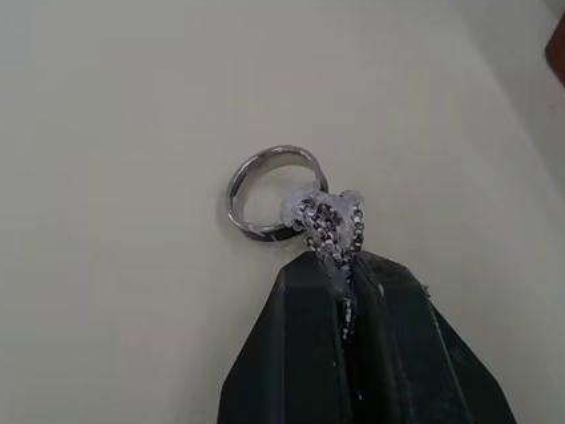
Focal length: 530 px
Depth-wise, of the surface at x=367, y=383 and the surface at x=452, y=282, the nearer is the surface at x=367, y=383.
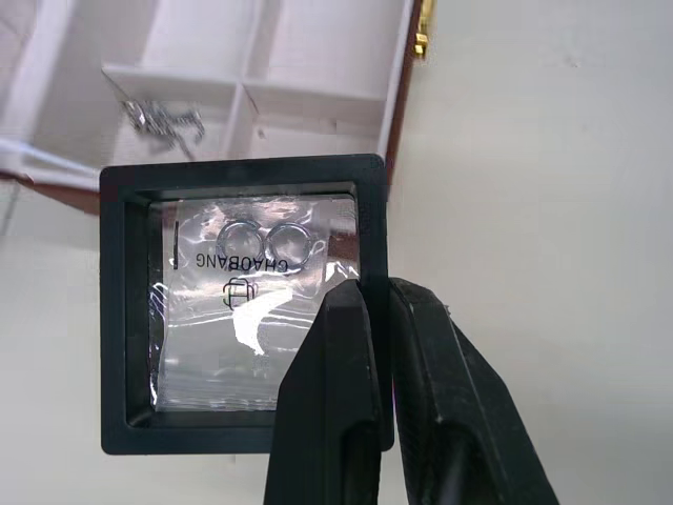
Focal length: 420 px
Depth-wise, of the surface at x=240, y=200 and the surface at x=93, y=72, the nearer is the surface at x=240, y=200.
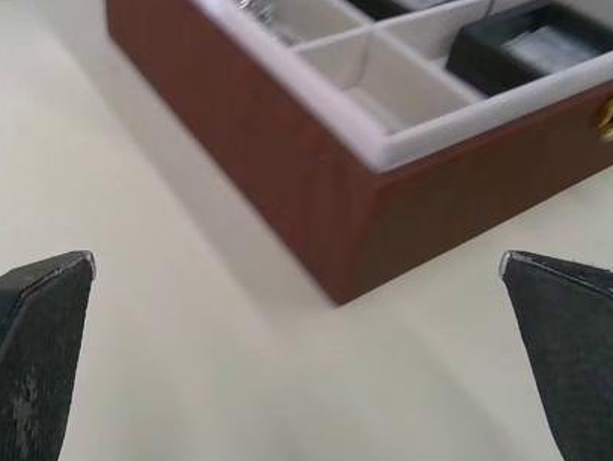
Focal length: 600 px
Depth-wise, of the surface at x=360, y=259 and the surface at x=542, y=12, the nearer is the surface at x=360, y=259.
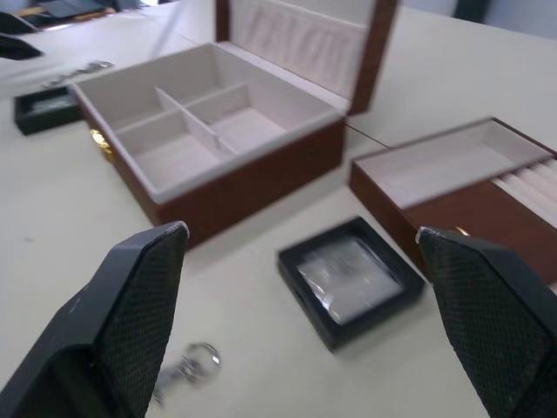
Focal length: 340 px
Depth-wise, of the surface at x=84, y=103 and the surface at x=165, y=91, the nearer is the surface at x=84, y=103.
